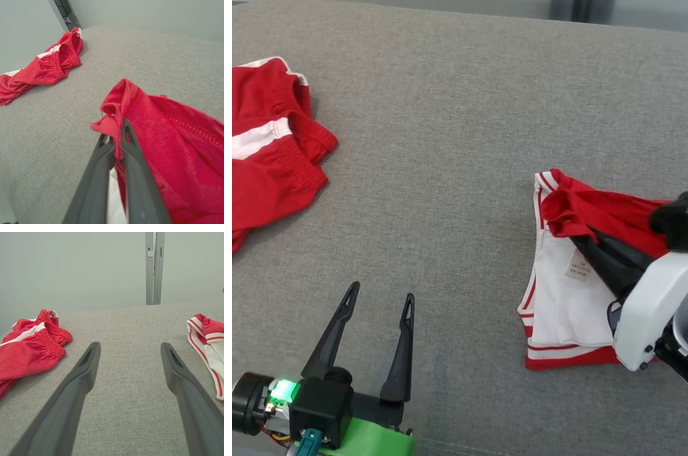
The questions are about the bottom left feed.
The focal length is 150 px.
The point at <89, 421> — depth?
19.7 centimeters.

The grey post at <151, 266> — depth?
67.0 centimeters.

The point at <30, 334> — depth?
30.1 centimeters.

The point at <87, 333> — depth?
35.3 centimeters.

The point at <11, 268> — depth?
70.1 centimeters.

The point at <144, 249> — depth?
62.9 centimeters.

